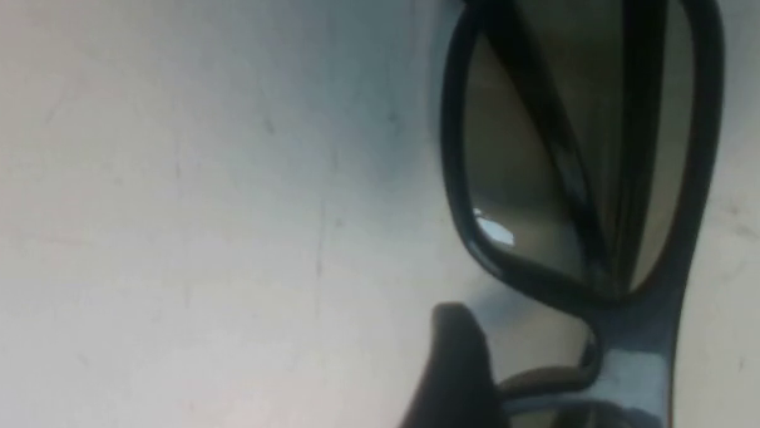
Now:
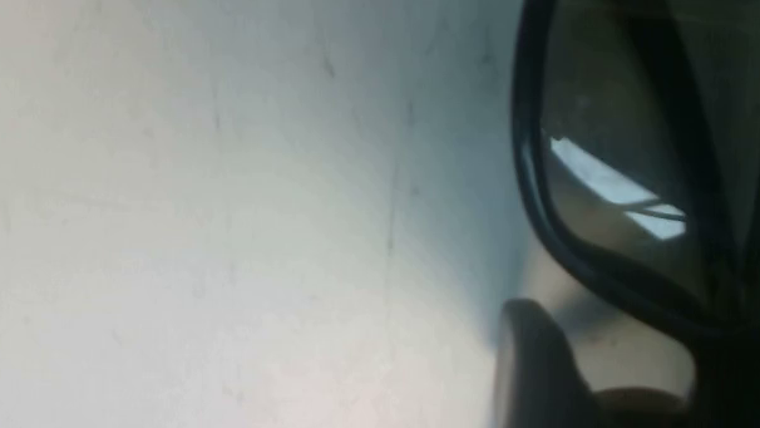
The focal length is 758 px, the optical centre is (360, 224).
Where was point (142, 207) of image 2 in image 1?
[111, 245]
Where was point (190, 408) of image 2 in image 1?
[148, 417]
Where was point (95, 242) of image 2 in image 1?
[70, 276]
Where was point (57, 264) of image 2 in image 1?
[35, 295]
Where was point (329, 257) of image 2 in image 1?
[267, 281]
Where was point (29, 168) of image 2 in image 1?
[15, 215]
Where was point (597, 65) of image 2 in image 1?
[469, 126]
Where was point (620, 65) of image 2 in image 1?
[485, 126]
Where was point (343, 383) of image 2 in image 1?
[280, 387]
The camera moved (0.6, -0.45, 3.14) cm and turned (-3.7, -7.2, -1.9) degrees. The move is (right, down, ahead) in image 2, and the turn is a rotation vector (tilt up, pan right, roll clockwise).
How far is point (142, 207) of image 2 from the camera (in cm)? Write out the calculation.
Same point in image 1: (111, 245)
Lens distortion: small
Corrected for the turn = (111, 245) rotated by (3.7, 7.2, 1.9) degrees = (213, 190)
Parallax in x = 213 - 142 = 71 px
Pixels from centre = 213 - 360 = -147 px
Depth = (focal length * move right - pixels from centre * move ahead) / parallax = (758 * 0.6 - (-147) * 3.14) / 71 = (454.8 - (-461.58)) / 71 = 916.38 / 71 = 12.9 cm
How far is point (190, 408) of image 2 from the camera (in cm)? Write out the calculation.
Same point in image 1: (148, 417)
Lens distortion: small
Corrected for the turn = (148, 417) rotated by (3.7, 7.2, 1.9) degrees = (245, 356)
Parallax in x = 245 - 190 = 55 px
Pixels from centre = 245 - 360 = -115 px
Depth = (focal length * move right - pixels from centre * move ahead) / parallax = (758 * 0.6 - (-115) * 3.14) / 55 = (454.8 - (-361.1)) / 55 = 815.9 / 55 = 14.8 cm
